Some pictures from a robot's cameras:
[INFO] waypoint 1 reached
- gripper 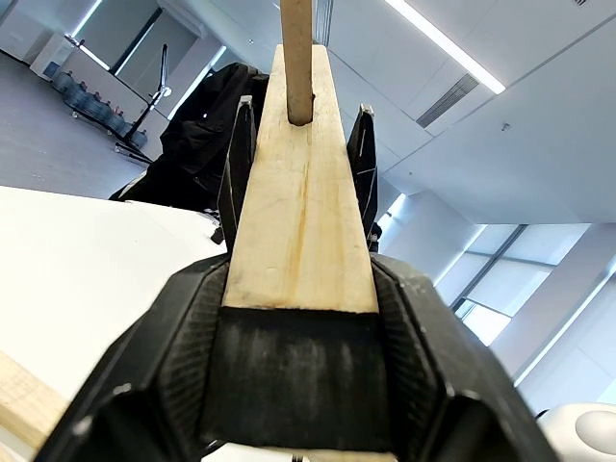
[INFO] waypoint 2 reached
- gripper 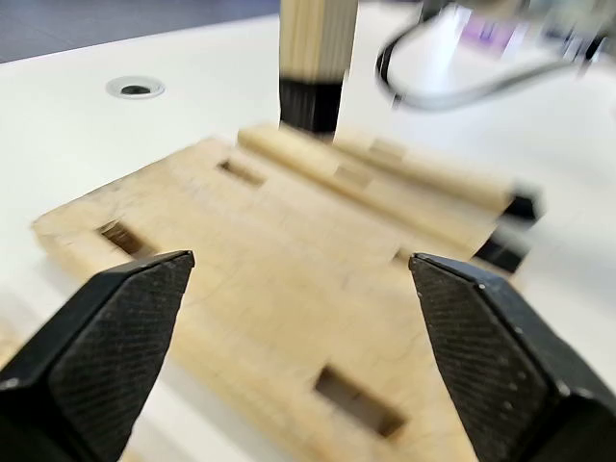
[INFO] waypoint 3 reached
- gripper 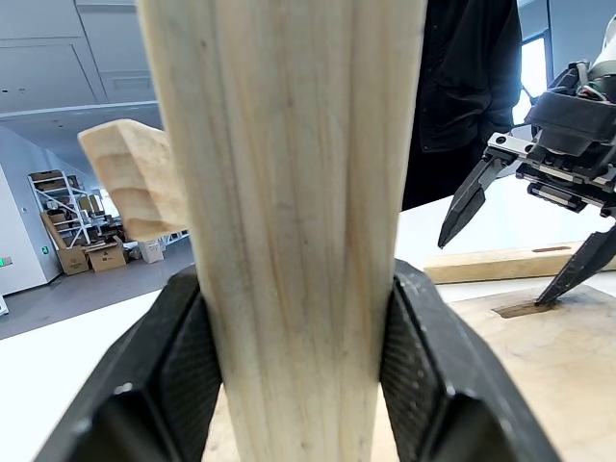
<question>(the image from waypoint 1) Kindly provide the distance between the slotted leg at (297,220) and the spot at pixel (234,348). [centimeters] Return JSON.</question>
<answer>{"answer_cm": 4.3}</answer>
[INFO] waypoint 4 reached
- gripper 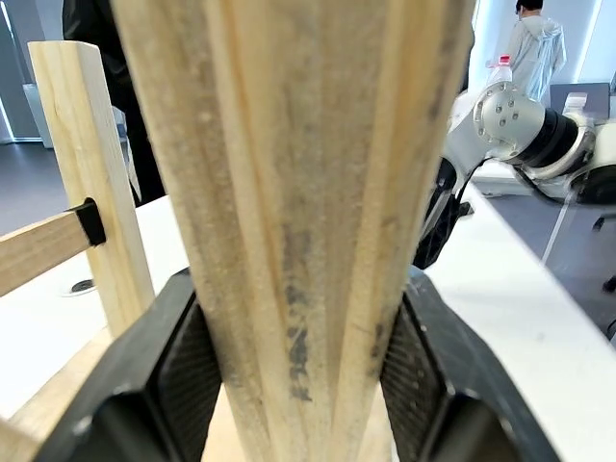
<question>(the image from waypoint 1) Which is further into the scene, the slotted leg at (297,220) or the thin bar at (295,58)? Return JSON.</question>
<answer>{"answer": "thin bar"}</answer>
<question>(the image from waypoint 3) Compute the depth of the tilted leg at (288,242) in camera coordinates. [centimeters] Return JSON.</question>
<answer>{"answer_cm": 6.1}</answer>
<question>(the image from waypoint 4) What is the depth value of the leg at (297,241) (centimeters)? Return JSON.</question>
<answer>{"answer_cm": 5.3}</answer>
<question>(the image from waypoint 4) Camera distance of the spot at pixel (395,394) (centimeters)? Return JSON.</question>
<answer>{"answer_cm": 6.8}</answer>
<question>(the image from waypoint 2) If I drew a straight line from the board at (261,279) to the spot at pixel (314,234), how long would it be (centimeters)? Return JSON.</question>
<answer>{"answer_cm": 4.8}</answer>
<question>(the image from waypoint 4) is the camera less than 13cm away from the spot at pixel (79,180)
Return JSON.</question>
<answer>{"answer": false}</answer>
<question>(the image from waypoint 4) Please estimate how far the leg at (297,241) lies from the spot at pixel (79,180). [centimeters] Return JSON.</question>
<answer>{"answer_cm": 19.9}</answer>
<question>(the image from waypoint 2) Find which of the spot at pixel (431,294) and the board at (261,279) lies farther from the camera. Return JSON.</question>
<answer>{"answer": "board at (261,279)"}</answer>
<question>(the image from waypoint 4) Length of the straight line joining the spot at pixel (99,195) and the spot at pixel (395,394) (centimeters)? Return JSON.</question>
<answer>{"answer_cm": 20.5}</answer>
